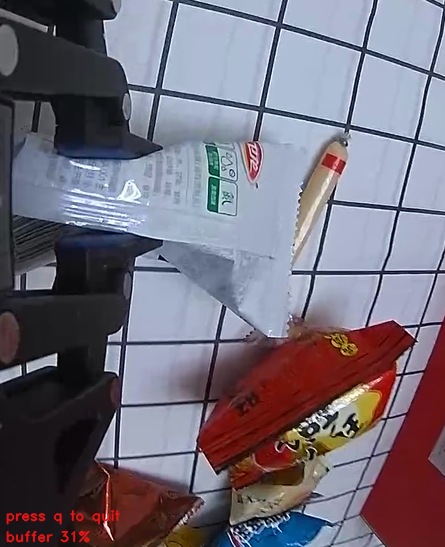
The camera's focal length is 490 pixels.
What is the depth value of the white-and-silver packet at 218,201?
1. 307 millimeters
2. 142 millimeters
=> 2
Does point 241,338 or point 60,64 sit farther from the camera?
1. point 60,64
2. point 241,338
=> 2
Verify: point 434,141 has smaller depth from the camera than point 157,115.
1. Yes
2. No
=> 2
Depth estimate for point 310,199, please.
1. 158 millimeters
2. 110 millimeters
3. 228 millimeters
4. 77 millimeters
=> 3
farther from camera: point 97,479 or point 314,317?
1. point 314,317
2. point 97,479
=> 1
